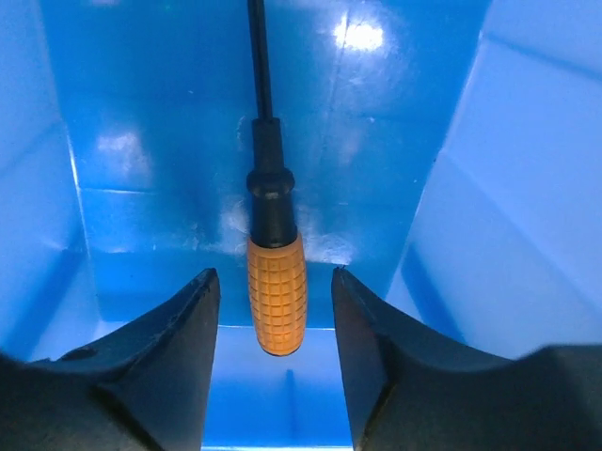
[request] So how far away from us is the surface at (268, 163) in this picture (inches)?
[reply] 5.2 in.
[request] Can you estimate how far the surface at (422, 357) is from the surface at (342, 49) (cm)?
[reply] That's roughly 9.2 cm.
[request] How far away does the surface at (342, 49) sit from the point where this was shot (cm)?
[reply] That's 12.2 cm.
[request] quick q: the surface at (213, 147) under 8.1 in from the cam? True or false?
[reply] true
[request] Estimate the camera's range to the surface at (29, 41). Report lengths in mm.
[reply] It's roughly 104 mm from the lens.
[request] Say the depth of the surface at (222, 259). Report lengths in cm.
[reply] I'd estimate 15.7 cm.
